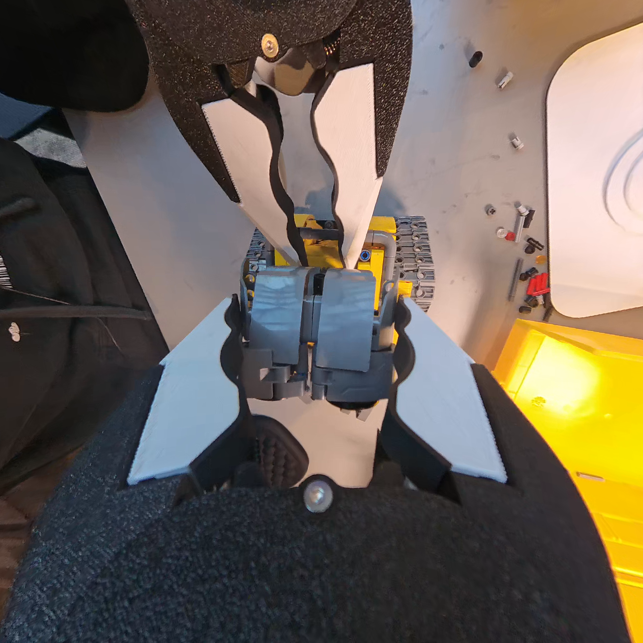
Work out how far pixel x=530, y=380 is from the camera's viewpoint. (in cm) Answer: Approximately 30.8 centimetres.
Looking at this photo, what's the depth of pixel x=54, y=148, in cm? Answer: Approximately 79.9 centimetres.
Out of pixel x=173, y=545 and pixel x=481, y=273, which one is the farther away? Answer: Pixel x=481, y=273.
Depth to pixel x=629, y=386, please. (in cm) Answer: Approximately 29.4 centimetres.
Please report the distance between the lens and pixel x=128, y=387. (in cm) Answer: Approximately 33.6 centimetres.
Let me know the depth of pixel x=411, y=640. (in cm) Answer: Approximately 3.7 centimetres.
Give me the direct distance from pixel x=128, y=387 to pixel x=629, y=386. (in cm) Answer: Approximately 57.9 centimetres.
